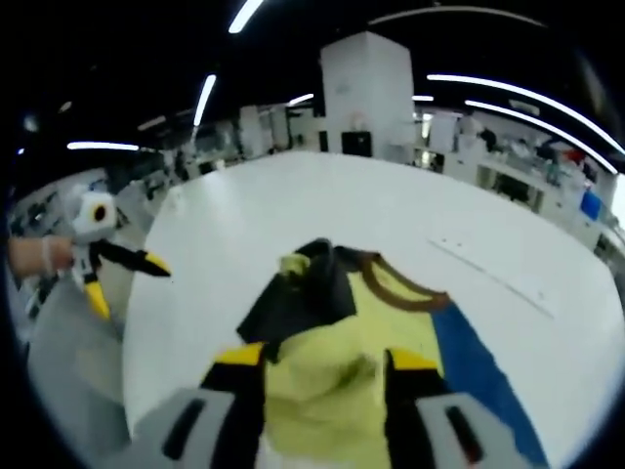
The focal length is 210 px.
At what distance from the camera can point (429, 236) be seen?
1.233ft

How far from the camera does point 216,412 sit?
4.5cm

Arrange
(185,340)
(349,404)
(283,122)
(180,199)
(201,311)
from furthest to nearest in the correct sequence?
1. (283,122)
2. (180,199)
3. (201,311)
4. (185,340)
5. (349,404)

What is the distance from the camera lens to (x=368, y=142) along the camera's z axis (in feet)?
7.468

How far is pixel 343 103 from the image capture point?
232.7 centimetres

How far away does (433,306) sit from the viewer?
0.232m

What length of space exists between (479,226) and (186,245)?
0.733 meters

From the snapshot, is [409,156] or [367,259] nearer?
[367,259]

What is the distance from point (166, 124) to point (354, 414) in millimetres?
6018

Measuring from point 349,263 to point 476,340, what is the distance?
21.9cm

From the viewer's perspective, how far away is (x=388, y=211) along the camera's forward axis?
0.485 meters

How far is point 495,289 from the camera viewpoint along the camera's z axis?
0.237 metres

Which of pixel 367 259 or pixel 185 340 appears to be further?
pixel 367 259

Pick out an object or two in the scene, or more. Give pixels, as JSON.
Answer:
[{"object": "bunched yellow-and-black garment", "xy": [338, 341]}, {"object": "blue template", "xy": [478, 376]}]

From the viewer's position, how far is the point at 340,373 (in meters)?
0.157

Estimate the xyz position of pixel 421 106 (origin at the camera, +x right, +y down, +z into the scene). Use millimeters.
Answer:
(2622, -3832, 3899)

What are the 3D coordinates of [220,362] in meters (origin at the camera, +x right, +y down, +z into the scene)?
(-0.050, 0.055, 0.082)

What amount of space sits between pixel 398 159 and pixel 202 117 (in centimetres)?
479.4
